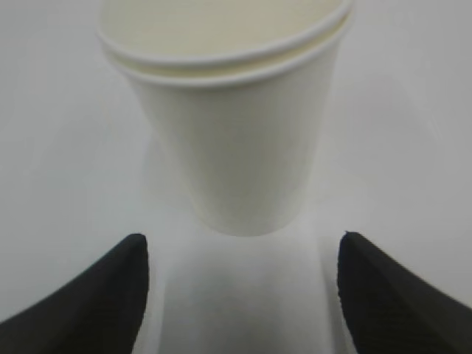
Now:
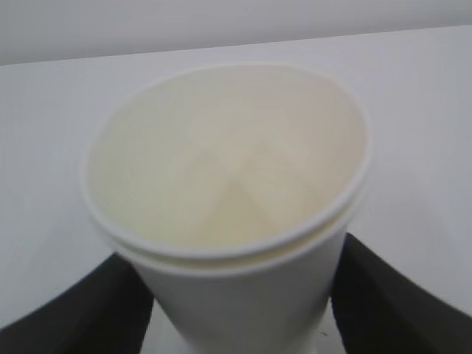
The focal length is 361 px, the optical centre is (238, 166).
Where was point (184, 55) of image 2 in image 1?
out of view
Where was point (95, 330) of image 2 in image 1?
on the gripper
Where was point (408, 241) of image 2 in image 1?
[378, 126]
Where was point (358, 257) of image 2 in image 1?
on the gripper
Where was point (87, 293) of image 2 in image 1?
on the gripper
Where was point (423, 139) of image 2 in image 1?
[402, 49]
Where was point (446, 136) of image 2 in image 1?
[423, 46]
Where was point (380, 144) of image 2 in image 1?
[363, 53]
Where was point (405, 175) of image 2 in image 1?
[382, 78]
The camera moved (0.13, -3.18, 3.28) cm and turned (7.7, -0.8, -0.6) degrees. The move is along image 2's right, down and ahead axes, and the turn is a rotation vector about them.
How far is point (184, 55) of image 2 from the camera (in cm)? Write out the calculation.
Same point in image 1: out of view, so can't triangulate
Estimated depth ~ 39.3 cm
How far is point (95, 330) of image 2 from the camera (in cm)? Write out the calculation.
Same point in image 1: it moves with the camera, so can't triangulate
Estimated depth ~ 7.6 cm
